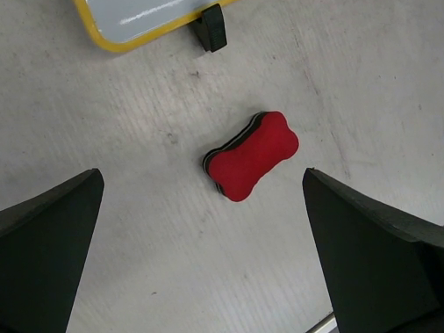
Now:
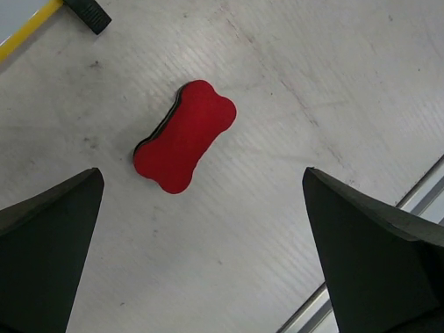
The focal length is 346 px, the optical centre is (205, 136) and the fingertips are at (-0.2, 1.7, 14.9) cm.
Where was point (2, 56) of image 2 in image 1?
[136, 44]
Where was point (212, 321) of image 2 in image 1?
[223, 330]
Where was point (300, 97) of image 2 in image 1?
[342, 150]
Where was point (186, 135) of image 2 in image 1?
[256, 154]
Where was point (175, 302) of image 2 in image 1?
[197, 304]
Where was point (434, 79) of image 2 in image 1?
[441, 166]
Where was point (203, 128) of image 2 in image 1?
[270, 152]
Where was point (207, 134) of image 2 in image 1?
[272, 158]
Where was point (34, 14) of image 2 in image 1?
[172, 20]
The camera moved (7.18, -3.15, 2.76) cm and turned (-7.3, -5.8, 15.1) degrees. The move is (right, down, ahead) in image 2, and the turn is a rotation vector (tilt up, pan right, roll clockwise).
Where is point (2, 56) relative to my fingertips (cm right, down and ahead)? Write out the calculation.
In image 1: (136, 44)
Lens distortion: small
Without the rotation = (136, 44) rotated by (7.3, 5.8, -15.1) degrees = (142, 15)
Disparity in x = 142 − 2 = 140 px
Pixels from centre = 142 − 205 = -63 px
Depth = (focal length × move right − pixels from centre × move ahead) ÷ disparity = (346 × 7.18 − (-63) × 2.76) ÷ 140 = (2484.28 − (-173.88)) ÷ 140 = 2658.16 ÷ 140 = 19.0 cm
Right of the camera = (x − centre x) × depth ÷ focal length = (2 − 205) × 19.0 ÷ 346 = -11.1 cm
Down from the camera = (y − centre y) × depth ÷ focal length = (56 − 136) × 19.0 ÷ 346 = -4.4 cm
From the fingertips = (right, down, depth) − fingertips = (-11.1, -4.4, 19.0) − (-0.2, 1.7, 14.9) = (-10.9, -6.1, 4.1) cm
Between the fingers? no
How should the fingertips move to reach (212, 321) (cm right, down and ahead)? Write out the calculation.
In image 1: (223, 330)
Lens distortion: small
Without the rotation = (223, 330) rotated by (7.3, 5.8, -15.1) degrees = (298, 264)
Disparity in x = 298 − 212 = 86 px
Pixels from centre = 298 − 205 = 93 px
Depth = (focal length × move right − pixels from centre × move ahead) ÷ disparity = (346 × 7.18 − 93 × 2.76) ÷ 86 = (2484.28 − 256.68) ÷ 86 = 2227.6 ÷ 86 = 25.9 cm
Right of the camera = (x − centre x) × depth ÷ focal length = (212 − 205) × 25.9 ÷ 346 = 0.5 cm
Down from the camera = (y − centre y) × depth ÷ focal length = (321 − 136) × 25.9 ÷ 346 = 13.8 cm
From the fingertips = (right, down, depth) − fingertips = (0.5, 13.8, 25.9) − (-0.2, 1.7, 14.9) = (0.7, 12.1, 11.0) cm
Between the fingers? no
